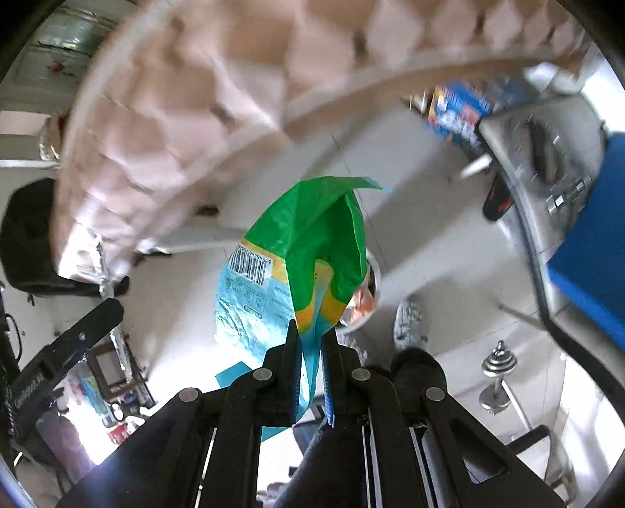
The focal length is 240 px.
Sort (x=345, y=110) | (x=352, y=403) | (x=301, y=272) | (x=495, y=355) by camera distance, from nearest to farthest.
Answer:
(x=352, y=403) → (x=301, y=272) → (x=345, y=110) → (x=495, y=355)

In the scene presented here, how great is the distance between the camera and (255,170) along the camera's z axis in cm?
89.9

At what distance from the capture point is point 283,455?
1008 mm

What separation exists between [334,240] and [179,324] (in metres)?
1.29

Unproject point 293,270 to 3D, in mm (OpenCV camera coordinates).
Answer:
(-8, 1, 109)

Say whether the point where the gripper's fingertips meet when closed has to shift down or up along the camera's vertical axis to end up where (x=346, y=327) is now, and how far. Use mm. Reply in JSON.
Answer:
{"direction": "down", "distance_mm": 107}

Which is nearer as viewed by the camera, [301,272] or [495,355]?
[301,272]

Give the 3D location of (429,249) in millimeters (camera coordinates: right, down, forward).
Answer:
(389, -58, 718)

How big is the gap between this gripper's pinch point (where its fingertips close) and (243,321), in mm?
47

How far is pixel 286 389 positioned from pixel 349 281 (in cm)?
6.1

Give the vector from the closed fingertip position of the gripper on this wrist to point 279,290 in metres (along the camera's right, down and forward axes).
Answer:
(-0.018, -0.024, 0.001)

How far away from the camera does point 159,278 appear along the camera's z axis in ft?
3.81

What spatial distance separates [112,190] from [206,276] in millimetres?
916

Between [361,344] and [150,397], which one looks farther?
[150,397]

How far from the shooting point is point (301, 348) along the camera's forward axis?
4.03 inches

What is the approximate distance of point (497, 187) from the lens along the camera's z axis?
1.948 ft

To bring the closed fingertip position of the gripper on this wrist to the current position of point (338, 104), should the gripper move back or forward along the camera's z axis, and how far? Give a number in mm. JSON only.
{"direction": "forward", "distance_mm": 47}

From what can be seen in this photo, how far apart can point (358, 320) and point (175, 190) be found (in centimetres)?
46.3

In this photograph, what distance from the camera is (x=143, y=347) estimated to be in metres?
1.32

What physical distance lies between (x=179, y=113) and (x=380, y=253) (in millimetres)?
726

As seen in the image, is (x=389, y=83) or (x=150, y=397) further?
(x=150, y=397)

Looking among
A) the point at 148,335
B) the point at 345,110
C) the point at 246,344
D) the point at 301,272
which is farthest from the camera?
the point at 148,335

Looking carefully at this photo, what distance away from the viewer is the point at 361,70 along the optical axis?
0.452 feet

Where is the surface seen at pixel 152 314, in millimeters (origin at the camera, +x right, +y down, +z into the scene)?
(-960, 289, 1223)

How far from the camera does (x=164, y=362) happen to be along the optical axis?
1.24 m

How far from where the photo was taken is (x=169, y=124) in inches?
5.30

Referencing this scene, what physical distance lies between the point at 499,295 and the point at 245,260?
2.824ft
